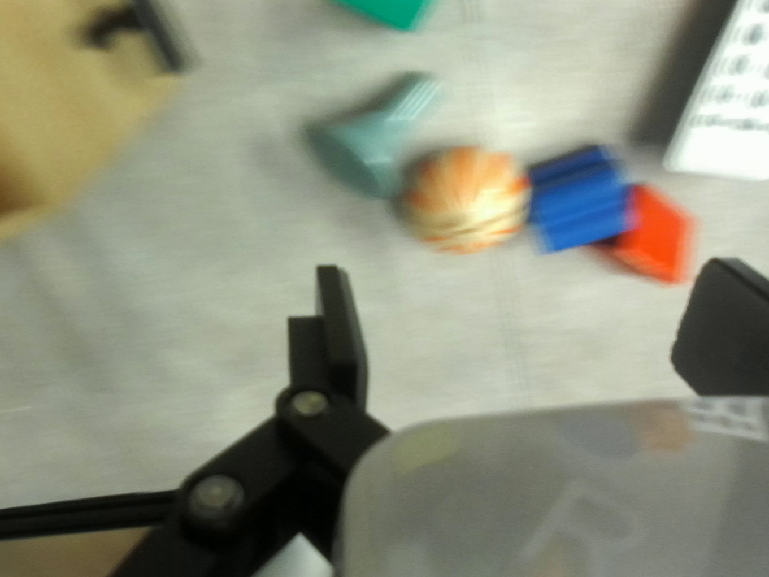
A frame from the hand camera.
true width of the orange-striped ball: 6.1cm
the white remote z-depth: 25.1cm
